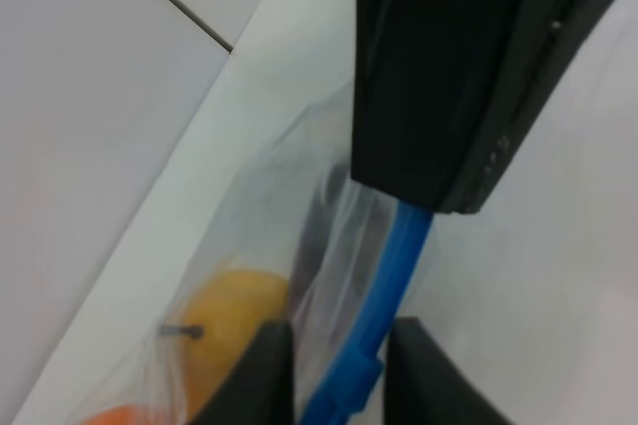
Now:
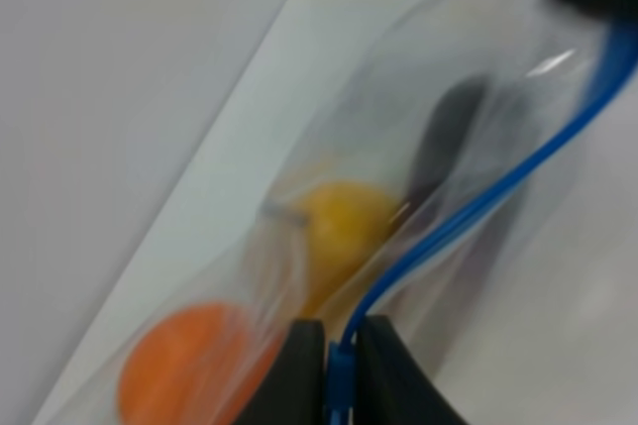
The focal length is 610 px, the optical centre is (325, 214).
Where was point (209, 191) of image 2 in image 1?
[143, 274]
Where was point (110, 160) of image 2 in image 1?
[45, 249]
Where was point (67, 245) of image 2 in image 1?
[4, 333]
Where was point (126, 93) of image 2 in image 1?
[60, 187]
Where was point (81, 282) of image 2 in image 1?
[19, 367]
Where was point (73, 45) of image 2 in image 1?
[6, 148]
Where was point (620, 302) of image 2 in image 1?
[481, 383]
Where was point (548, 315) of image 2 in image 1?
hidden
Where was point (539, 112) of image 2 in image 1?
hidden
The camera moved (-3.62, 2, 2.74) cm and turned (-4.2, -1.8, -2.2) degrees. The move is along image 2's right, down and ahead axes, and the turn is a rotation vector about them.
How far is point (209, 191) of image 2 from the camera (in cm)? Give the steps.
Same point in image 1: (143, 274)
Lens distortion: small
Without the rotation = (143, 274) rotated by (4.2, 1.8, 2.2) degrees = (163, 222)
Parallax in x = 163 - 209 = -46 px
Pixels from centre = 163 - 325 = -162 px
Depth = (focal length * move right - pixels from centre * move ahead) / parallax = (610 * (-3.62) - (-162) * 2.74) / (-46) = (-2208.2 - (-443.88)) / (-46) = -1764.32 / (-46) = 38.4 cm
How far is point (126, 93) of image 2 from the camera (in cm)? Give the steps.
Same point in image 1: (60, 187)
Lens distortion: small
Without the rotation = (60, 187) rotated by (4.2, 1.8, 2.2) degrees = (83, 133)
Parallax in x = 83 - 126 = -43 px
Pixels from centre = 83 - 325 = -242 px
Depth = (focal length * move right - pixels from centre * move ahead) / parallax = (610 * (-3.62) - (-242) * 2.74) / (-43) = (-2208.2 - (-663.08)) / (-43) = -1545.12 / (-43) = 35.9 cm
